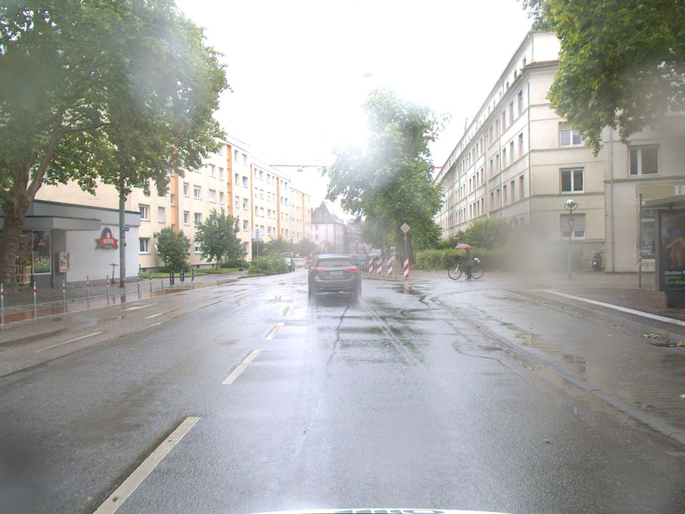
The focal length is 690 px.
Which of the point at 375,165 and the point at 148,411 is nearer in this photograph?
the point at 148,411

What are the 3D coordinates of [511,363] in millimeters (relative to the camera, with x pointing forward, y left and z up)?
(10186, -2502, -1499)

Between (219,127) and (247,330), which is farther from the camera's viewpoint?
(219,127)

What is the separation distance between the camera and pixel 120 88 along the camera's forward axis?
73.2 feet

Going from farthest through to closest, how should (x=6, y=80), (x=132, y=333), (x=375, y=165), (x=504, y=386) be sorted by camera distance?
(x=375, y=165)
(x=6, y=80)
(x=132, y=333)
(x=504, y=386)

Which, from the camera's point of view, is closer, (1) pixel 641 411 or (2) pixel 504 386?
(1) pixel 641 411

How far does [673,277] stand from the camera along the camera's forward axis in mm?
16476

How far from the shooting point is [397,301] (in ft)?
122

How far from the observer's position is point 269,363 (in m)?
10.1

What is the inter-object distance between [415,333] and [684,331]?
81.9 feet

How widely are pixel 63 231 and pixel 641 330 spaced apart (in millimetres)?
31590

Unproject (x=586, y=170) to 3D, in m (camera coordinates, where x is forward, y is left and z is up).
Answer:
(46.41, -16.47, 5.56)

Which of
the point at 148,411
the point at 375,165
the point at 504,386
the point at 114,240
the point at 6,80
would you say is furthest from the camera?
the point at 375,165

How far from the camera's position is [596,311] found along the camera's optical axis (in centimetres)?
1650

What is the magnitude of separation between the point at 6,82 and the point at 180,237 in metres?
42.2

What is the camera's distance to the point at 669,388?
8.09 metres

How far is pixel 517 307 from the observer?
61.7 ft

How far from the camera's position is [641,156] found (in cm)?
4290

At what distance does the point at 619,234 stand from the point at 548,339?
88.2ft

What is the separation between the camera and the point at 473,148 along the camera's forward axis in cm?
7834

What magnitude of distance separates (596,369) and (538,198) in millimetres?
39765

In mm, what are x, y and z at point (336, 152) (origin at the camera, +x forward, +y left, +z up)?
(62485, 529, 9037)

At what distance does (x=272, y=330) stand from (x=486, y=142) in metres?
60.0
